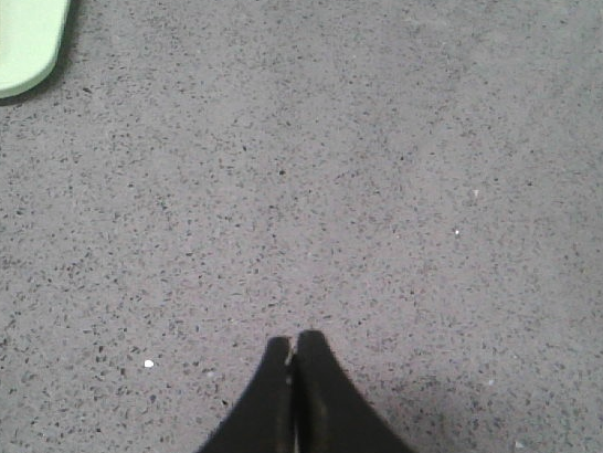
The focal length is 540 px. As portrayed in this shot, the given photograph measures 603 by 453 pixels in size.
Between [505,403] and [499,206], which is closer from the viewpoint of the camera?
[505,403]

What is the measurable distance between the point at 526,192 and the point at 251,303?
176 mm

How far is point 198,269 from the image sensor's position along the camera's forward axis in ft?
0.885

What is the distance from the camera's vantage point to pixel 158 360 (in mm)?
245

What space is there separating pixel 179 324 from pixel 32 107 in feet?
0.515

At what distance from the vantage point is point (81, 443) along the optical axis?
0.733 ft

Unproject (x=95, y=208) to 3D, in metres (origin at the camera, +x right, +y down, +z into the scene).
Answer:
(-0.106, -0.009, 0.280)

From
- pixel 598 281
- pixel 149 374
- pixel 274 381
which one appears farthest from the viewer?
pixel 598 281

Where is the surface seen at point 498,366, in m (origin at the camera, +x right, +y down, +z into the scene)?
(0.095, 0.067, 0.265)

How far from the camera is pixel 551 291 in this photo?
0.953 ft

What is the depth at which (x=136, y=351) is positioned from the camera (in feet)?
0.805

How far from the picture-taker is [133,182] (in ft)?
0.953

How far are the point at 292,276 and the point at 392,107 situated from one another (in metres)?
0.137

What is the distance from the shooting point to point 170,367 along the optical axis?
0.244 metres

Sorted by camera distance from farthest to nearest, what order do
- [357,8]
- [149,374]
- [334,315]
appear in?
[357,8] > [334,315] > [149,374]

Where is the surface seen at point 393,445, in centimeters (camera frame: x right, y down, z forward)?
(1.2, 2.9, 7.3)

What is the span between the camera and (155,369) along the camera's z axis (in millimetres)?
242

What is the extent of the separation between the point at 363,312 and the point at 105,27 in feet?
0.799

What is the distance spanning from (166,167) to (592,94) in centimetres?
28.6

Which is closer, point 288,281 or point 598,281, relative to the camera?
point 288,281

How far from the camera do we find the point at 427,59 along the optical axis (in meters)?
0.372

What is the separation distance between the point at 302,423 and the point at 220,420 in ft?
0.514

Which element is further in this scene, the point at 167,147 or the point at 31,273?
the point at 167,147
